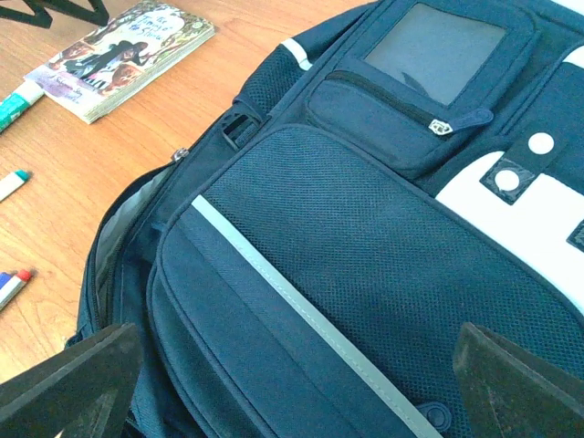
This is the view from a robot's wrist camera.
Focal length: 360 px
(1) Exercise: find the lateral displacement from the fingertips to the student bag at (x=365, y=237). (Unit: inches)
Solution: right 1.6
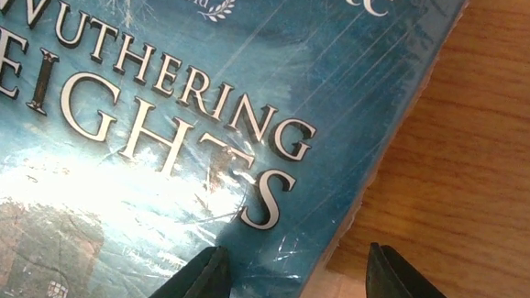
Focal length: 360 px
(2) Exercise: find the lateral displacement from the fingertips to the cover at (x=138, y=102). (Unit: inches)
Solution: left 1.7
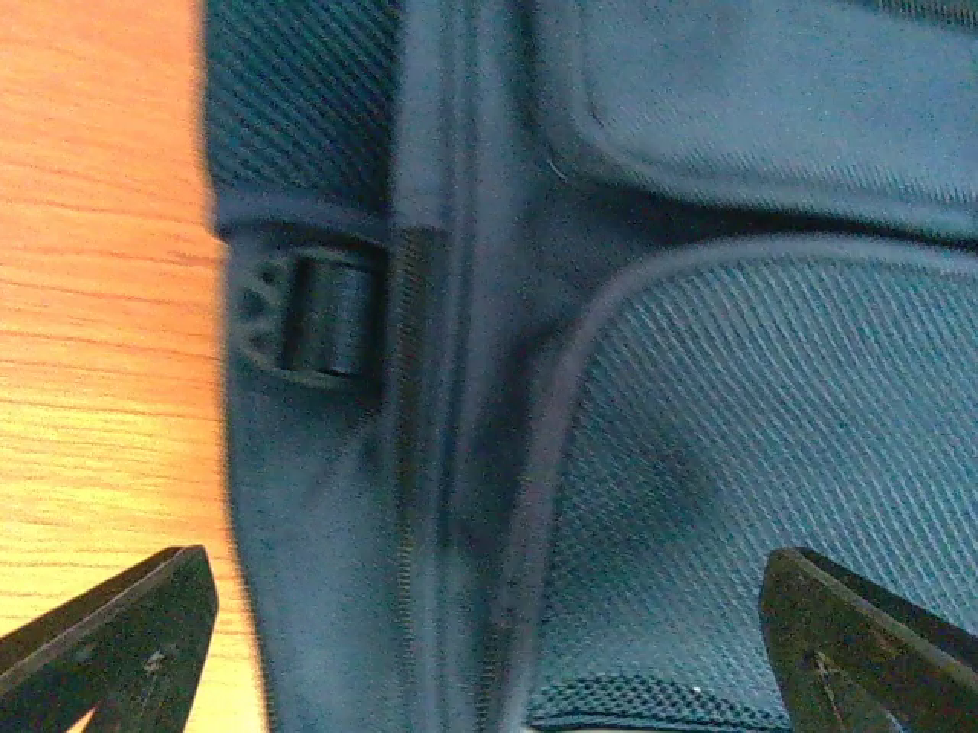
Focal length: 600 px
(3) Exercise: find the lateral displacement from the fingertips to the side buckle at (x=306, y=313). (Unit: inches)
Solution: left 1.7
